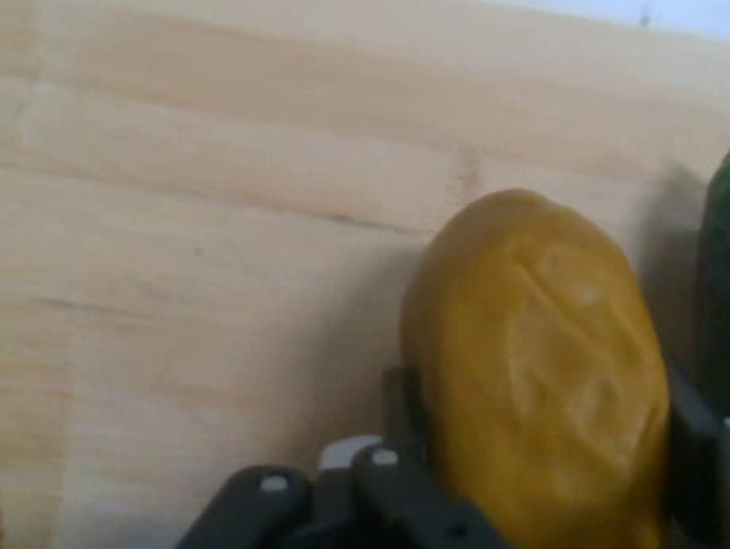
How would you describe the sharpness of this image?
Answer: The image is somewhat soft and blurry, with little fine detail.
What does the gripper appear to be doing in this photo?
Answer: Grasping a rounded object
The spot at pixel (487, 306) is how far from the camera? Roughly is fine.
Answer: Around 16 cm.
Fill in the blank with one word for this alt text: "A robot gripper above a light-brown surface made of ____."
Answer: Wood
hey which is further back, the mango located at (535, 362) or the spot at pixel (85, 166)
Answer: The spot at pixel (85, 166).
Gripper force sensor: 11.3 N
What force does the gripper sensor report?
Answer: 11.3 N
